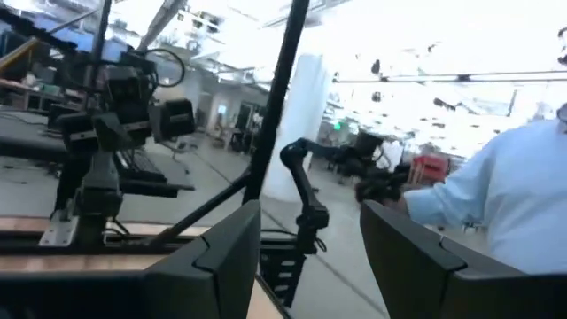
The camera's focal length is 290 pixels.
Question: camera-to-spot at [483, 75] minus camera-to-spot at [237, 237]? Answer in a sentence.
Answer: From the camera, the spot at [483, 75] is more distant than the spot at [237, 237] by 3.59 metres.

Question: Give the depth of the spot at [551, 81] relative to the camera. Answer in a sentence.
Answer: The picture puts the spot at [551, 81] at a depth of 3.36 metres.

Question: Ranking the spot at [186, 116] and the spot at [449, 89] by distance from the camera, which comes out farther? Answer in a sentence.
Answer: Of the pair the spot at [186, 116] and the spot at [449, 89], the one farther out is the spot at [449, 89].

